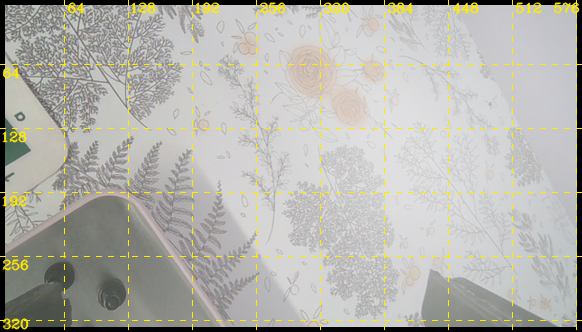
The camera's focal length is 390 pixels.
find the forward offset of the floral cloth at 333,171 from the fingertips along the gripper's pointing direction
about 19.0 cm
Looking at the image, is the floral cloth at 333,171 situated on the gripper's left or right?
right
